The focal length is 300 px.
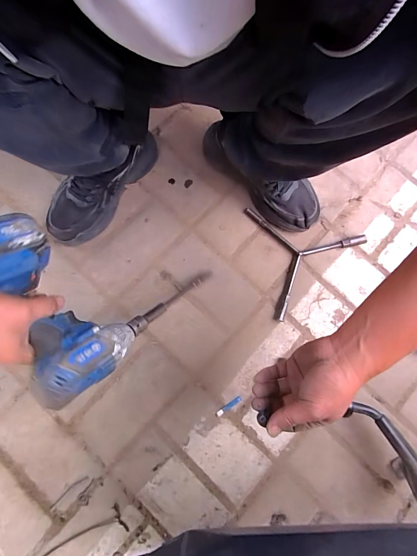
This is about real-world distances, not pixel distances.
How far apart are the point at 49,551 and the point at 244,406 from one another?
37.3 cm

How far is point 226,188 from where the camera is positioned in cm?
59.5

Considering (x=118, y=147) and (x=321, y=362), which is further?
(x=118, y=147)

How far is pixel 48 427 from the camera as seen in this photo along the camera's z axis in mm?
505

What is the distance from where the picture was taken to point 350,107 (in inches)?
8.59

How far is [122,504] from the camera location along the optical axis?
483 millimetres

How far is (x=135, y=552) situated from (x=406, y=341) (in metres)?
0.513

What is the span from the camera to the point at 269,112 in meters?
0.315

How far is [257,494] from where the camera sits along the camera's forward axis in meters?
0.488

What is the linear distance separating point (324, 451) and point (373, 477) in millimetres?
90

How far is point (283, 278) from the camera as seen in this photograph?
570mm

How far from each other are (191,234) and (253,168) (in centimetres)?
18.3

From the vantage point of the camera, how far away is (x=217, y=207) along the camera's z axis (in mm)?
592

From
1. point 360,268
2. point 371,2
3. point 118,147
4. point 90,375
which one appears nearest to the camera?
point 371,2

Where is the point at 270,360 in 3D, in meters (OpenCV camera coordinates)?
(0.111, 0.147, 0.536)

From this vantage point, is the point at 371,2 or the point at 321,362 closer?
the point at 371,2

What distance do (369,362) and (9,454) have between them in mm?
563

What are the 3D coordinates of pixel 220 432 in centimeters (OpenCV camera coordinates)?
(2.1, 26.2, 50.8)

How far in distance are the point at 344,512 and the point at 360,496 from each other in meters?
0.038

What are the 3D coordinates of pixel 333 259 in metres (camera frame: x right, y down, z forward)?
(0.239, -0.035, 0.577)

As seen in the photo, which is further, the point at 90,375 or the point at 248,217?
the point at 248,217

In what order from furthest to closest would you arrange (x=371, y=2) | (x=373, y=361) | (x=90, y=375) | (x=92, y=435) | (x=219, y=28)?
1. (x=92, y=435)
2. (x=90, y=375)
3. (x=373, y=361)
4. (x=219, y=28)
5. (x=371, y=2)

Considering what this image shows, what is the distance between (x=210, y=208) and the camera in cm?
59.3
